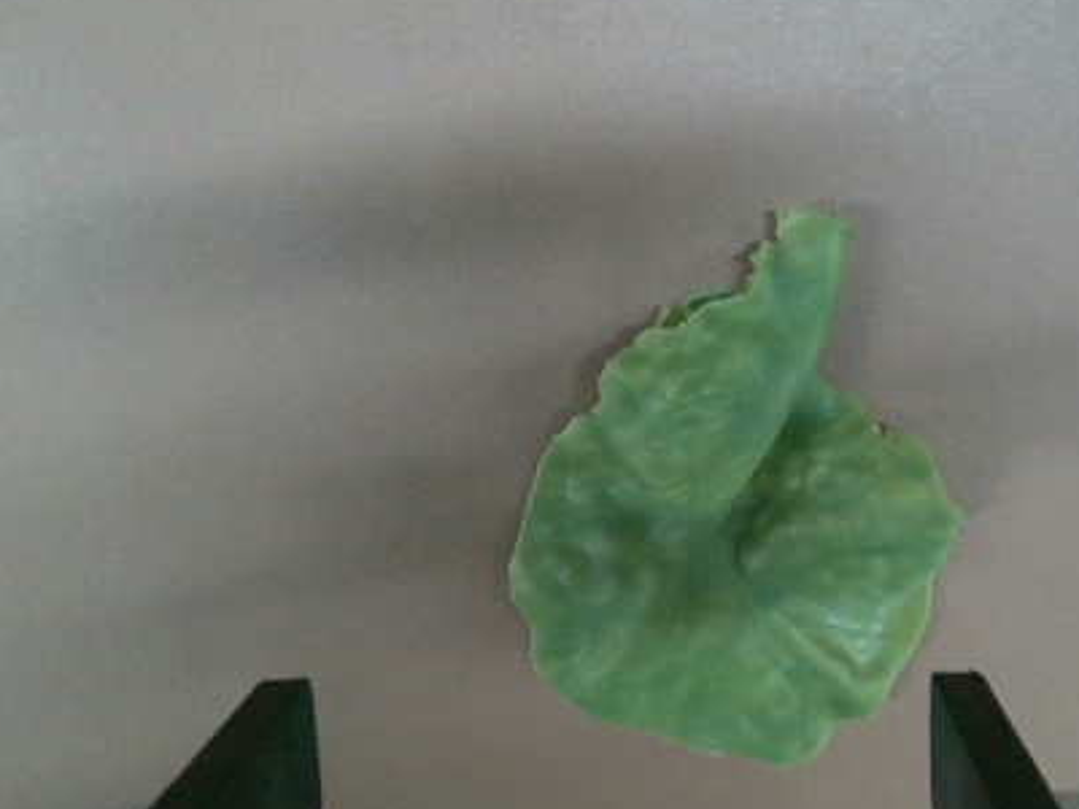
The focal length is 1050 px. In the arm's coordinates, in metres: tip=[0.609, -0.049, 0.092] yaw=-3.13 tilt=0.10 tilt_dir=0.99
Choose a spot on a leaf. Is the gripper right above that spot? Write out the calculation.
Leaf: at (740, 532)
Spot straight below the gripper: (663, 492)
Offset right in the picture ≈ 0.018 m
Offset up in the picture ≈ -0.015 m
Picture right, in the arm's axes = (cos(yaw), sin(yaw)) = (cos(-3.13), sin(-3.13)) = (-1.000, -0.012)
Picture up, in the arm's axes = (-sin(yaw), cos(yaw)) = (0.012, -1.000)
Move = offset right * picture right + offset up * picture up = 0.018 * (-1.000, -0.012) + (-0.015) * (0.012, -1.000) = (-0.018, 0.015) m
Goal = tip + move = (0.609, -0.049) + (-0.018, 0.015) = (0.591, -0.034) m
Length of the move = sqrt((-0.018)^2 + 0.015^2) = 0.023 m
Lined up (within 0.02 m)? 0.023 >= 0.02, so no
